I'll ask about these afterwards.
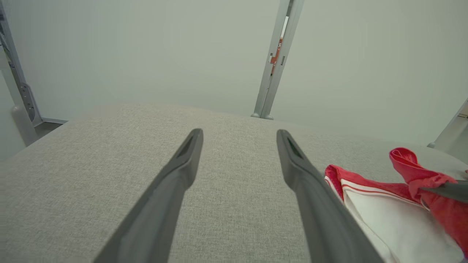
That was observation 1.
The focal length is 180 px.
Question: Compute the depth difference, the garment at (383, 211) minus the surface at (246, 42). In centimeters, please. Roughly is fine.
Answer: -44

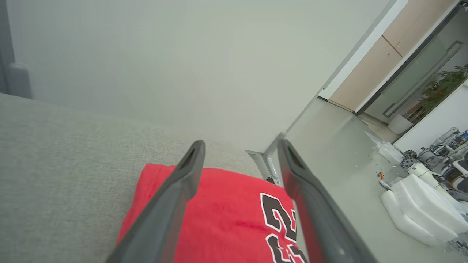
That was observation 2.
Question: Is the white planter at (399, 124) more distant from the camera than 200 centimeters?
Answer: Yes.

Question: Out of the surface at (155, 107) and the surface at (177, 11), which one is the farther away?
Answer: surface at (155, 107)

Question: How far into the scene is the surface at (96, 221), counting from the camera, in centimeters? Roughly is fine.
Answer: 18

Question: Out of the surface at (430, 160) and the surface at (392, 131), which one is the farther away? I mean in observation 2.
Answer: surface at (392, 131)

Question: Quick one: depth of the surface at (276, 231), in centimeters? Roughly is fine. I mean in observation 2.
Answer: 20

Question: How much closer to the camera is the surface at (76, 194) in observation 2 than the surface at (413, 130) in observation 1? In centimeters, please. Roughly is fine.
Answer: 69

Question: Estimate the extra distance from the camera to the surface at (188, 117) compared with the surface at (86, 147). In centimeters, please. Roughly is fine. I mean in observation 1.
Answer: 13

